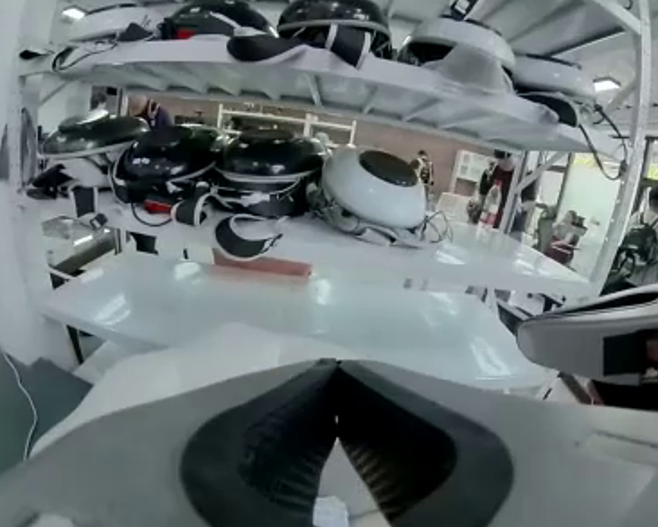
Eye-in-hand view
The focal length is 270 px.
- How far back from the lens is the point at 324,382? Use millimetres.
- 100 mm
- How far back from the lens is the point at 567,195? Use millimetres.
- 3822 mm
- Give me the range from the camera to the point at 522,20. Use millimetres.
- 589 mm
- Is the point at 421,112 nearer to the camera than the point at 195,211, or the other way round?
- The point at 195,211
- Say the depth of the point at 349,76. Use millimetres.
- 457 mm
